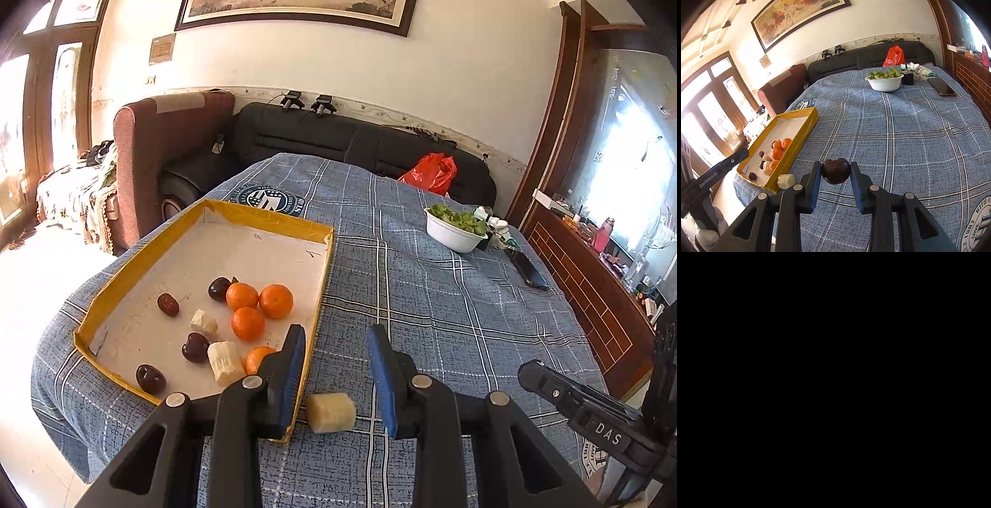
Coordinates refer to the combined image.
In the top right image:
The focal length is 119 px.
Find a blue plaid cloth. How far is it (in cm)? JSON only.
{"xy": [894, 126], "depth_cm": 27.1}
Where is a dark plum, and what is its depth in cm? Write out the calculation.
Location: (835, 171)
Edges: (834, 159), (837, 184)
Size in the image = sqrt((837 - 834)^2 + (184 - 159)^2) = 25 px
True size: about 2.5 cm
Depth = focal length * true size / size in the image = 119 * 2.5 / 25 = 11.9 cm
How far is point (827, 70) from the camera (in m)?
1.524
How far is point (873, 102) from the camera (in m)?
0.381
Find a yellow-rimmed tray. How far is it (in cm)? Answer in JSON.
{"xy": [801, 133], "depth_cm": 33.9}
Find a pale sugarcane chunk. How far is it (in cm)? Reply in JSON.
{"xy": [786, 180], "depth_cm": 22.8}
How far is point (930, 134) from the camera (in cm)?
20.7
